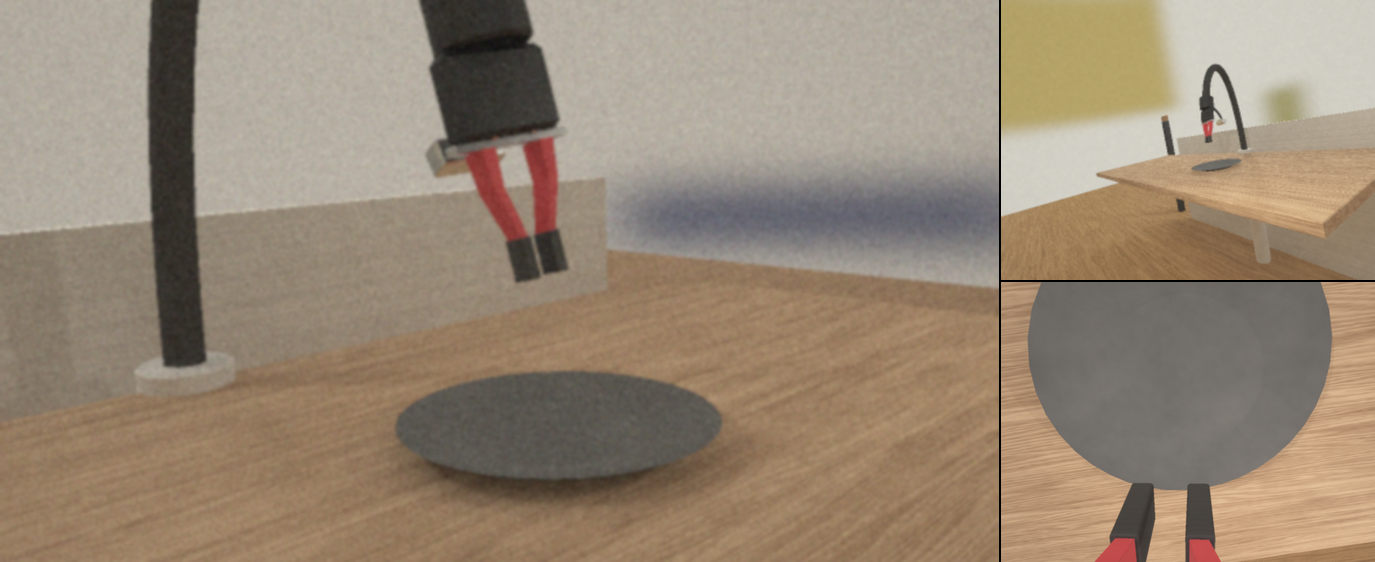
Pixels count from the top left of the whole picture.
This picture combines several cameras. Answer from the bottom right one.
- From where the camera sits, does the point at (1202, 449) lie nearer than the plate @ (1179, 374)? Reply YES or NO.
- NO
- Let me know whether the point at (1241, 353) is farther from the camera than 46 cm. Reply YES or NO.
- NO
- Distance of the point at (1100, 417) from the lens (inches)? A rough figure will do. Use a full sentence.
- Measured from the camera, the point at (1100, 417) is 8 in away.
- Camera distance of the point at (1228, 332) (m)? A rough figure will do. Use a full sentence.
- The point at (1228, 332) is at a depth of 0.19 m.
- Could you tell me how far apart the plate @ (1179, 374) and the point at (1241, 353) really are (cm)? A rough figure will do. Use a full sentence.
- The segment joining the plate @ (1179, 374) and the point at (1241, 353) has a length of 6 cm.
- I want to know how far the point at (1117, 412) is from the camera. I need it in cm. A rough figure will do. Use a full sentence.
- The point at (1117, 412) appears at a camera distance of 22 cm.
